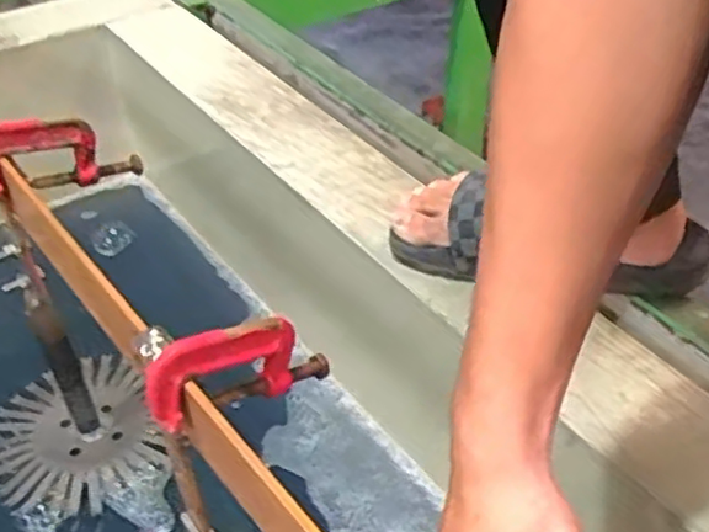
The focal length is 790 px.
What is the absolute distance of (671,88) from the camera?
28.5 centimetres

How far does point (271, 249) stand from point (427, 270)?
261 millimetres

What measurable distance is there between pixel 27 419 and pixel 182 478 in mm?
413

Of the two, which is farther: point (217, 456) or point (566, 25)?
point (217, 456)

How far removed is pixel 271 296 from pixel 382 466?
0.711ft

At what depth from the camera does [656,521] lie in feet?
1.65

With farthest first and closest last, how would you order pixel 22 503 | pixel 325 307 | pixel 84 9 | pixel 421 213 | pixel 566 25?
1. pixel 84 9
2. pixel 325 307
3. pixel 22 503
4. pixel 421 213
5. pixel 566 25

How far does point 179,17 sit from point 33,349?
54.4 centimetres

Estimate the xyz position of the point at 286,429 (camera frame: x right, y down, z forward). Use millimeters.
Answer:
(-71, 173, 822)

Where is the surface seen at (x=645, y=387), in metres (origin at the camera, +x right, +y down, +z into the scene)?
(0.214, 0.090, 0.565)

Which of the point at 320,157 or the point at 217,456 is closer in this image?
the point at 217,456

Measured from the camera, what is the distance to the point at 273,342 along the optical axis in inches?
18.28

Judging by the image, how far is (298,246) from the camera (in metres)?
0.88

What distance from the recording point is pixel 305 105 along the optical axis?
889mm

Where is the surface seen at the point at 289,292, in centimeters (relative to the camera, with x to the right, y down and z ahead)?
(-6.9, 3.1, 85.7)

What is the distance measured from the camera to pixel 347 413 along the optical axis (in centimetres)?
84.5

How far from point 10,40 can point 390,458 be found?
0.70 metres

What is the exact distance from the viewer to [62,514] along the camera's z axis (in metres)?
0.76

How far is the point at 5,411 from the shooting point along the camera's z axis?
2.796 feet

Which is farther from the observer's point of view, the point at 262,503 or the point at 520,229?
the point at 262,503

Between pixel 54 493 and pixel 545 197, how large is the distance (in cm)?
65.5

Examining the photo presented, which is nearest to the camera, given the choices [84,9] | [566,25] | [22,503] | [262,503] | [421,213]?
[566,25]

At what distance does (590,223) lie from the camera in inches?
11.64
